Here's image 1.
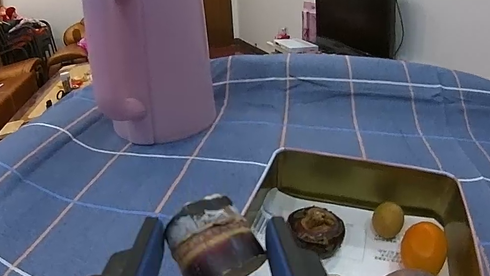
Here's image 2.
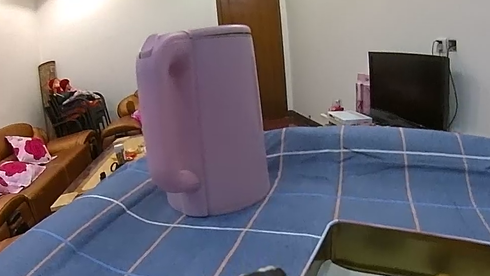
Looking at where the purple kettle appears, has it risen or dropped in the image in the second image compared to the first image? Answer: Dropped
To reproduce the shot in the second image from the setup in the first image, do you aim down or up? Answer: Up
